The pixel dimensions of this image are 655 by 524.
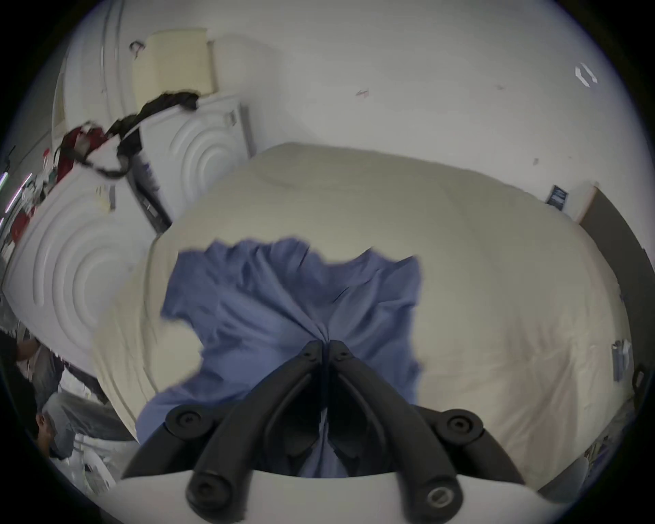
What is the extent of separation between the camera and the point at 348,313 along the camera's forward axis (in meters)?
0.263

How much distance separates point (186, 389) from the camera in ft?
0.585

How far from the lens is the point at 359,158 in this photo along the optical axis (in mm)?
647

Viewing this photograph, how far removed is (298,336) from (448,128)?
1.011 m

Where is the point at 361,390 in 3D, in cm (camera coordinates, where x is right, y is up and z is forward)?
(1.3, -5.0, 6.4)

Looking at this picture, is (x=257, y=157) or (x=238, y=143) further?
(x=238, y=143)

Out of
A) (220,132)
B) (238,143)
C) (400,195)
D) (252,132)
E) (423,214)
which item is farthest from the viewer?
(252,132)

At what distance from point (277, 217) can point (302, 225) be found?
66 millimetres

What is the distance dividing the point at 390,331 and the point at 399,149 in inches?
35.04

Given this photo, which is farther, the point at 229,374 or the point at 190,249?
the point at 190,249

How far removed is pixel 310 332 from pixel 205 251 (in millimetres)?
276

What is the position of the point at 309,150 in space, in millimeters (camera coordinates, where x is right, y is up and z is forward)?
(-78, 467, 713)

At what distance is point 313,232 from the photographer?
375mm

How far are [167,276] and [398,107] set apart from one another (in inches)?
40.73

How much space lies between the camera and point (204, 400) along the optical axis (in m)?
0.170

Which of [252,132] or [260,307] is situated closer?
[260,307]

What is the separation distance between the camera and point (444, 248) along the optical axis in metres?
0.339

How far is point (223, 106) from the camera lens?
23.62 inches

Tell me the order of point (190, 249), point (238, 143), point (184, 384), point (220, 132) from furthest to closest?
point (238, 143)
point (220, 132)
point (190, 249)
point (184, 384)

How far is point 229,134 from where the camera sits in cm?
70.6

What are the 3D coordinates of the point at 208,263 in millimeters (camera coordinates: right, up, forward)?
(-228, -1, 324)

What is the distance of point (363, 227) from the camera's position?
0.381 meters

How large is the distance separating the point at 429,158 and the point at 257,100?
3.132ft
